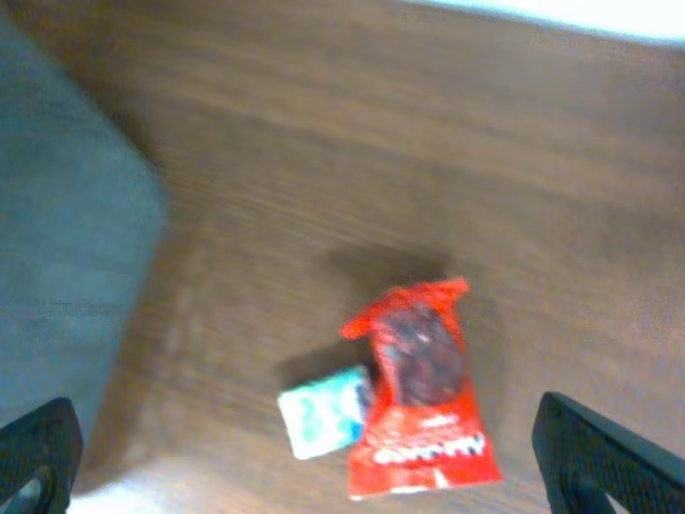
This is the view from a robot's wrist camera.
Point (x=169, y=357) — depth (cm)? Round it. 42
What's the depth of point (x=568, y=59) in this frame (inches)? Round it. 16
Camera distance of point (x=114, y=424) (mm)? 416
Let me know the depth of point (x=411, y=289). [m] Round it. 0.37
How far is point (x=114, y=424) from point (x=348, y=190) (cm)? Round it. 31
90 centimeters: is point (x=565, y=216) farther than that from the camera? No
